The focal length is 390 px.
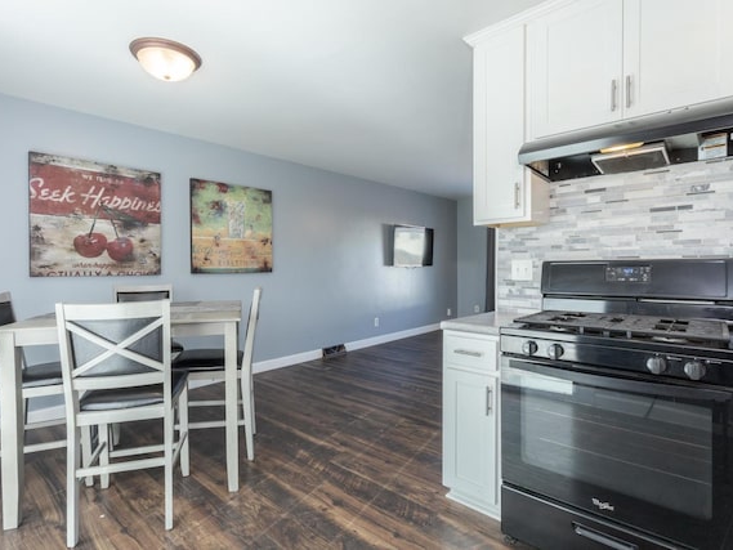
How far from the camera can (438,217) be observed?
7.19 meters

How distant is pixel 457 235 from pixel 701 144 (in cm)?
601

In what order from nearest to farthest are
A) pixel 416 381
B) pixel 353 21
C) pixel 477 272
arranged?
pixel 353 21 → pixel 416 381 → pixel 477 272

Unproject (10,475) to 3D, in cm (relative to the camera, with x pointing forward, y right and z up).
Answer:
(179, -164, -93)

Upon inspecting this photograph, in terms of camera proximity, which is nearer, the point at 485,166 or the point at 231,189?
the point at 485,166

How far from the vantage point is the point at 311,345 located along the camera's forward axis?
4923mm

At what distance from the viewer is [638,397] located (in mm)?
1324

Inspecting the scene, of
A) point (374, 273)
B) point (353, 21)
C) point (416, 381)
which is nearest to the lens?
point (353, 21)

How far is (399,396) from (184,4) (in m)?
3.19

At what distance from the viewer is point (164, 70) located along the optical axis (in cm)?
221

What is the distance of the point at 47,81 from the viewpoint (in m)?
2.61

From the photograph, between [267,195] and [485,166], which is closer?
[485,166]

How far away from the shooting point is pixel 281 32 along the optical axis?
2101 mm

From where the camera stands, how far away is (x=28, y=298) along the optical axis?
293 cm

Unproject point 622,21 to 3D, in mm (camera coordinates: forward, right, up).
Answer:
(1710, 1127, 1116)

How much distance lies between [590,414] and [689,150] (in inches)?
50.4

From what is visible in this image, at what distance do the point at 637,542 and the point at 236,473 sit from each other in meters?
1.80

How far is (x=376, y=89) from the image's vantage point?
281cm

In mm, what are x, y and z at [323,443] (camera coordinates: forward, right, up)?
(2624, -287, -1142)

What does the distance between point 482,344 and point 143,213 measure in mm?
3180

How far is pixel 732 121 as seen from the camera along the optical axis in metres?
1.35

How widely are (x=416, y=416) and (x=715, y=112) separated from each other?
255cm

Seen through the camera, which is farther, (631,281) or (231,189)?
(231,189)
